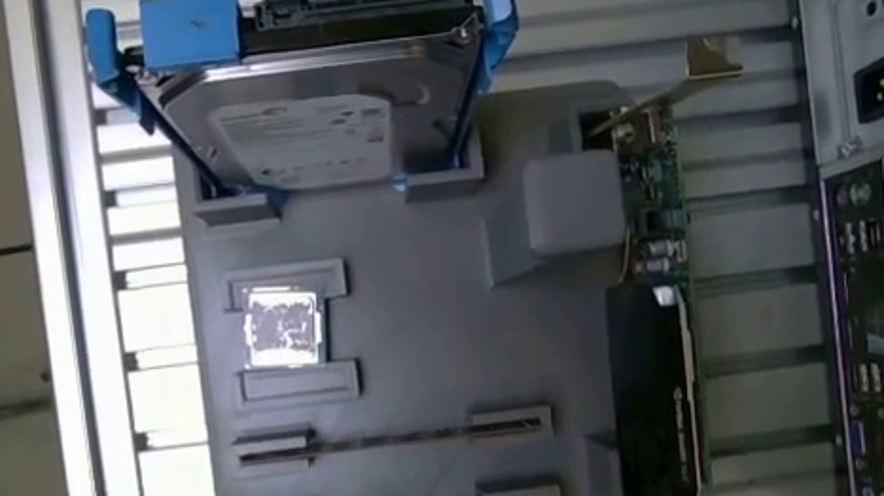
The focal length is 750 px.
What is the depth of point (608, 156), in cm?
21.7
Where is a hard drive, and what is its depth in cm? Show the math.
Location: (290, 93)
Opposite edges: (129, 105), (491, 72)
Span in pixels = sqrt((491 - 129)^2 + (105 - 72)^2) = 364 px
Physical span: about 11.0 cm
Depth = focal length * physical span / span in pixels = 750 * 11.0 / 364 = 22.7 cm
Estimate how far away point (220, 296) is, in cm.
34.8
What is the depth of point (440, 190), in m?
0.332
